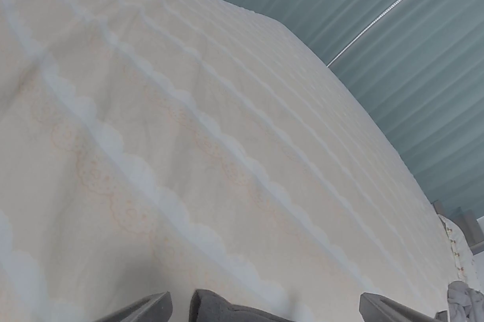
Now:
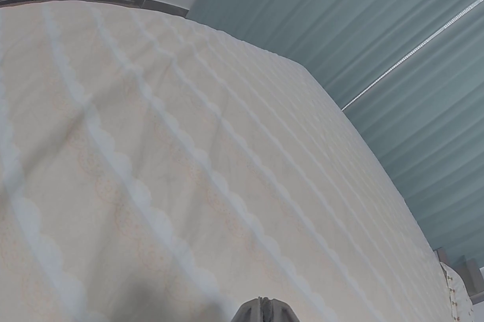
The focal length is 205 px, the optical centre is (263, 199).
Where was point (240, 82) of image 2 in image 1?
[218, 31]
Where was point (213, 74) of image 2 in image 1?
[188, 23]
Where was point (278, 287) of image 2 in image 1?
[294, 241]
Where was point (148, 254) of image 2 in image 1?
[126, 212]
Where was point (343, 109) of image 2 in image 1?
[328, 65]
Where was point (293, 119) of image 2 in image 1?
[280, 67]
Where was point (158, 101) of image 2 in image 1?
[127, 46]
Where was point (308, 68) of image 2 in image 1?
[287, 27]
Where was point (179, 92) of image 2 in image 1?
[150, 37]
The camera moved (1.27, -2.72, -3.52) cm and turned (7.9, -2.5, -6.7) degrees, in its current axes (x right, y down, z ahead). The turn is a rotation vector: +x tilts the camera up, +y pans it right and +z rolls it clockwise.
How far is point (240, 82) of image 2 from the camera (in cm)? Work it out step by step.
Match in image 1: (218, 31)
Lens distortion: too large to triangulate
Depth by eye ~ 36.1 cm
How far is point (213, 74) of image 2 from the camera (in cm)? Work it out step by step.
Match in image 1: (188, 23)
Lens distortion: too large to triangulate
Depth by eye ~ 31.4 cm
